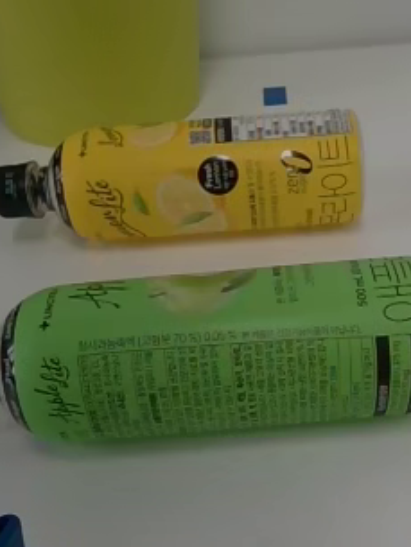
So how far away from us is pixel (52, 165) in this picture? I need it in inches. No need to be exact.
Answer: 16 inches
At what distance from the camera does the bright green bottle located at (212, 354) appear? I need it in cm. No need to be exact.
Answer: 25 centimeters
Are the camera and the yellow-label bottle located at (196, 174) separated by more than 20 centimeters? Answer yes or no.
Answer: yes
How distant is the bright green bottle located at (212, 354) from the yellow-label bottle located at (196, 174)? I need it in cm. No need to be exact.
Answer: 15 centimeters
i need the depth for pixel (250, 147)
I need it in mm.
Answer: 376 millimeters
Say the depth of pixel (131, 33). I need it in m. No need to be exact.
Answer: 0.50 meters
